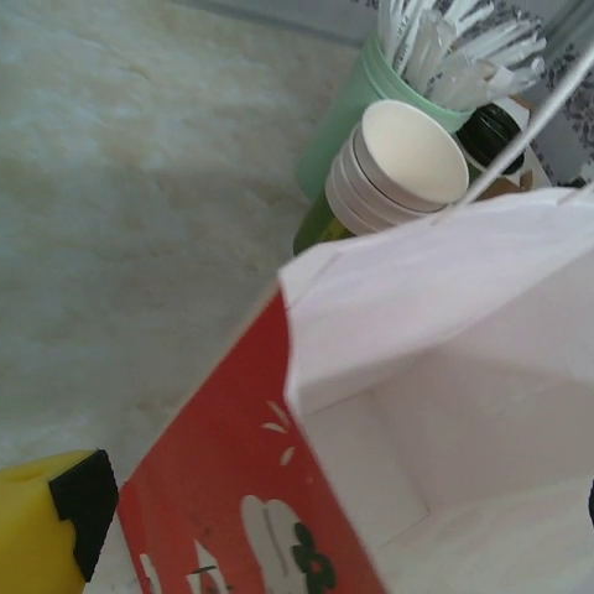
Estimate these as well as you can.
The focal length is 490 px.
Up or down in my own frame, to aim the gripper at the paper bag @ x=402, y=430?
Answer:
down
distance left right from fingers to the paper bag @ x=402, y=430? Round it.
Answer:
4 centimeters right
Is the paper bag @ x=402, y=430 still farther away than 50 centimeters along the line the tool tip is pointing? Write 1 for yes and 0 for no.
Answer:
0
